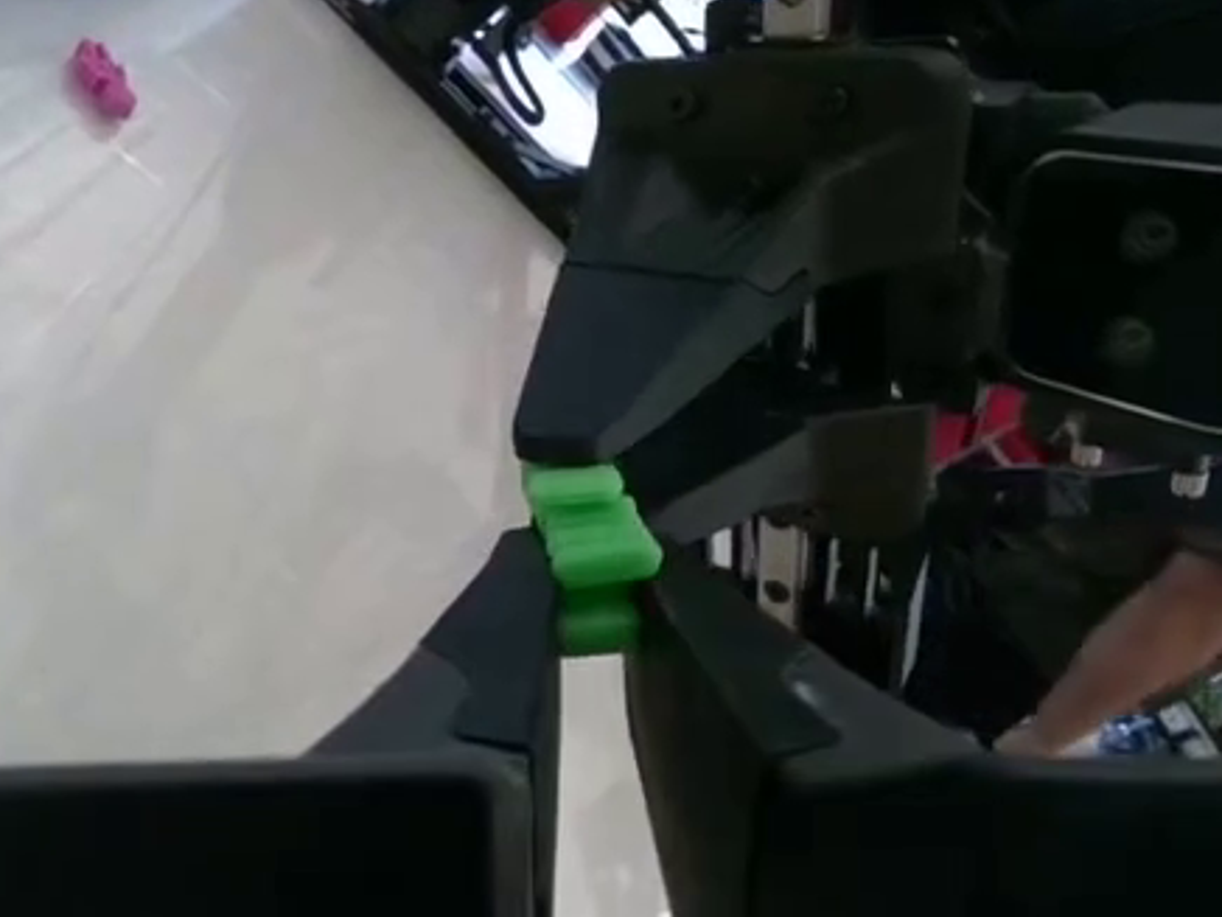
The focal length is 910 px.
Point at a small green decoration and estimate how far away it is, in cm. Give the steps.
Location: (584, 551)
Opposite edges: (550, 563), (654, 539)
Apparent size = √((654 - 550)² + (563 - 539)²) = 107 px
Actual size ≈ 1.1 cm
Depth = focal length · actual size / apparent size = 910 · 1.1 / 107 = 9.4 cm
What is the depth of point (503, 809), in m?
0.039
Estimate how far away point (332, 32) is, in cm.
65.6
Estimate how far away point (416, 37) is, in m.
0.646
